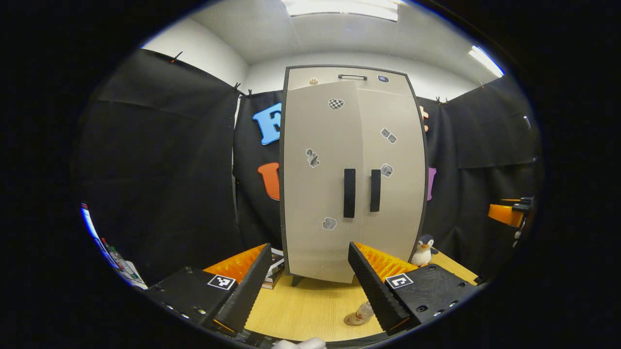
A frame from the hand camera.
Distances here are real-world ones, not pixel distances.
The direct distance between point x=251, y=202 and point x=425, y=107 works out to 156.2 cm.
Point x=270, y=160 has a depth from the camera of 103.1 cm.
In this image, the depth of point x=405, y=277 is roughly 5.9 cm.
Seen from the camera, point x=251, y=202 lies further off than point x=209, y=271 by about 96.6 cm.
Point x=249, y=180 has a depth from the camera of 102.8 cm.
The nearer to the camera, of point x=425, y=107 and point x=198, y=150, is point x=198, y=150.
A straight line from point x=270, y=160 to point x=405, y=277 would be 104.4 cm long.
